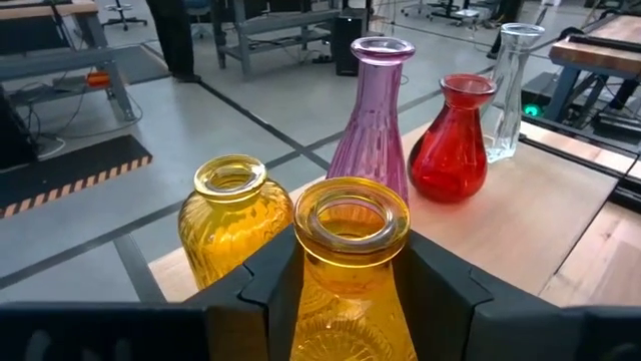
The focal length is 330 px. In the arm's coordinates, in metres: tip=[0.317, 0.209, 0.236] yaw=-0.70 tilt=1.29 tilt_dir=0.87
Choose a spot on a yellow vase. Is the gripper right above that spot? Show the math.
Yellow vase: pixel (350, 250)
Where the gripper would land: (352, 240)
Offset right in the picture ≈ -0.002 m
Offset up in the picture ≈ -0.020 m
Picture right, in the arm's axes = (cos(yaw), sin(yaw)) = (cos(-0.70), sin(-0.70)) = (0.765, -0.644)
Picture up, in the arm's axes = (-sin(yaw), cos(yaw)) = (0.644, 0.765)
Move = offset right × picture right + offset up × picture up = -0.002 × (0.765, -0.644) + (-0.020) × (0.644, 0.765) = (-0.014, -0.014) m
New position = tip + move = (0.317, 0.209) + (-0.014, -0.014) = (0.303, 0.195) m
Distance to move = √((-0.014)² + (-0.014)²) = 0.01980 m
Lined up (within 0.02 m)? 0.01980 < 0.02, so yes
